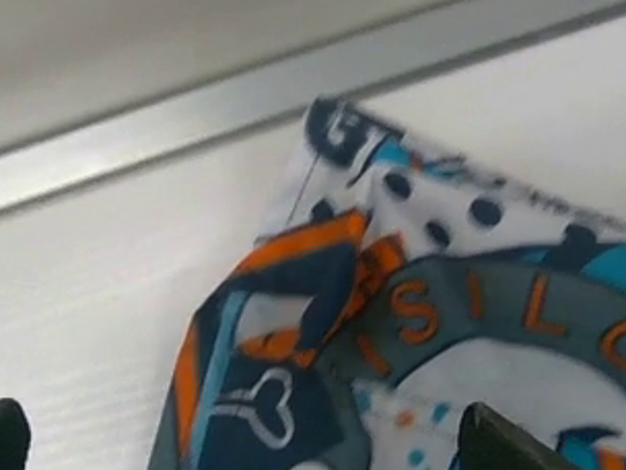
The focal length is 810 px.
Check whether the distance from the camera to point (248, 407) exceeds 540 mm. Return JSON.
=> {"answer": false}
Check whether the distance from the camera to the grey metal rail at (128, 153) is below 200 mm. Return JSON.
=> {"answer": false}
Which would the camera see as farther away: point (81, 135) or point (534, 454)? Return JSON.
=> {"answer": "point (81, 135)"}
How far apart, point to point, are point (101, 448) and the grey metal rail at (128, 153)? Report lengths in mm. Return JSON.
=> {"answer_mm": 110}
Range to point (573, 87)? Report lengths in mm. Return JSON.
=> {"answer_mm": 312}
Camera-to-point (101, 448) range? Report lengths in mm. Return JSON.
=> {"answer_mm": 283}
